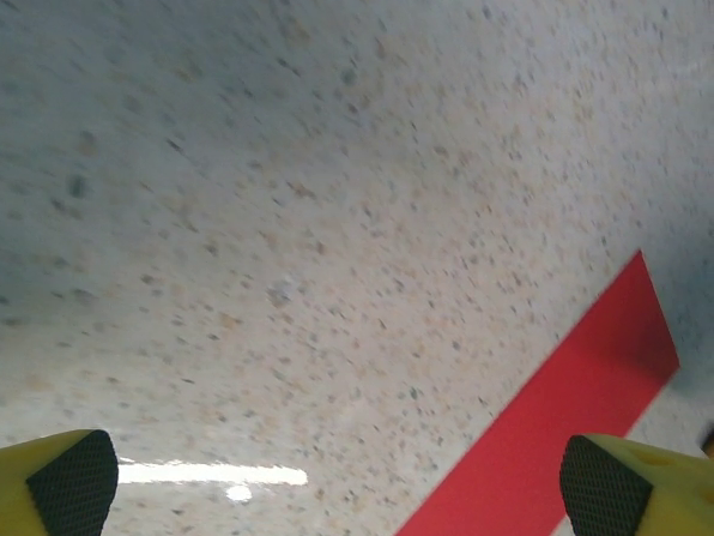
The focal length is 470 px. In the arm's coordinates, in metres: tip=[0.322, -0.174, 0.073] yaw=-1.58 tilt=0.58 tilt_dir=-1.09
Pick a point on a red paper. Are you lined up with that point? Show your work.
Red paper: pixel (486, 521)
Going straight down, the gripper lands at: (237, 357)
Gap right in the picture ≈ 0.118 m
Gap up in the picture ≈ -0.106 m
Picture right, in the arm's axes = (cos(yaw), sin(yaw)) = (cos(-1.58), sin(-1.58)) = (-0.009, -1.000)
Picture up, in the arm's axes = (-sin(yaw), cos(yaw)) = (1.000, -0.009)
Move = gap right × picture right + gap up × picture up = 0.118 × (-0.009, -1.000) + (-0.106) × (1.000, -0.009) = (-0.107, -0.117) m
New position = tip + move = (0.322, -0.174) + (-0.107, -0.117) = (0.215, -0.291) m
Length of the move = √((-0.107)² + (-0.117)²) = 0.159 m
Lined up (within 0.02 m)? 0.159 ≥ 0.02, so no
